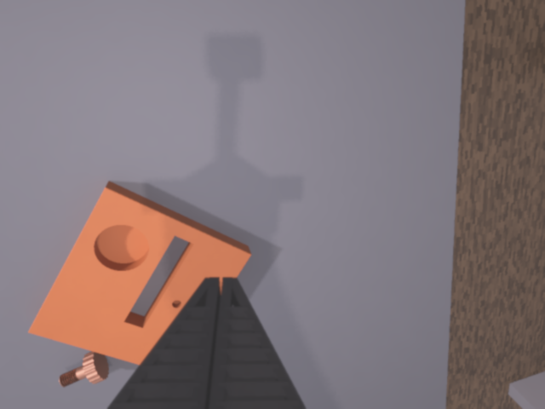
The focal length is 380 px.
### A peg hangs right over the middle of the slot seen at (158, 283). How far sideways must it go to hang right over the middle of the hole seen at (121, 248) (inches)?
1.8 inches

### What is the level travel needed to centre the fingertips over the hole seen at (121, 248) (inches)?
4.1 inches

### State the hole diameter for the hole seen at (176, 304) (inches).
0.3 inches

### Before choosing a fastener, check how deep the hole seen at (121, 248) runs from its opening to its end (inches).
0.5 inches

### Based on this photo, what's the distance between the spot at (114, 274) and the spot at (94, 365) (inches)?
3.6 inches

